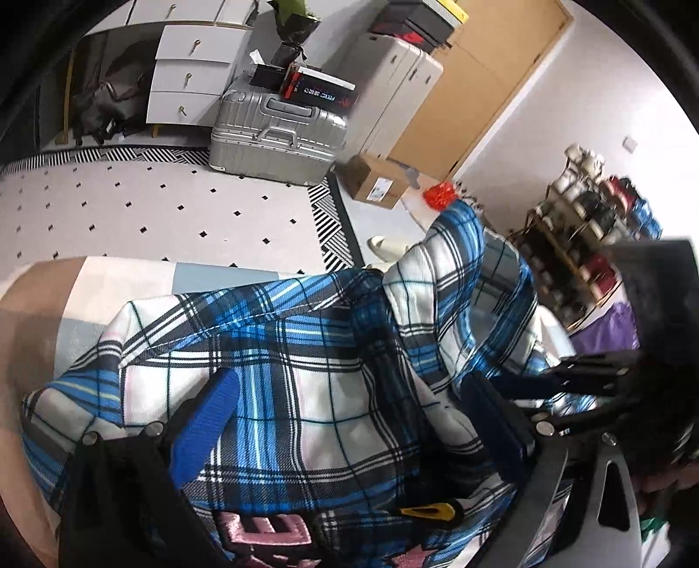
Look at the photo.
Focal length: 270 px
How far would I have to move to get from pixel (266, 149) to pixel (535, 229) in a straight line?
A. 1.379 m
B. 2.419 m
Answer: A. 1.379 m
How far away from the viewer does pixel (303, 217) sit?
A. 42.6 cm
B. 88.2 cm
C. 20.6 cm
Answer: B. 88.2 cm
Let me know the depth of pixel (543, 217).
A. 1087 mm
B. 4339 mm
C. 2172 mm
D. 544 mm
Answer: A. 1087 mm
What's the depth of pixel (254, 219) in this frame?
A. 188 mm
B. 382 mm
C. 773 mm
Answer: C. 773 mm
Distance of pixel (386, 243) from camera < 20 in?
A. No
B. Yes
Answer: A. No
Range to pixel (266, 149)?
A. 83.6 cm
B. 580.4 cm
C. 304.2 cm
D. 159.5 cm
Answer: A. 83.6 cm
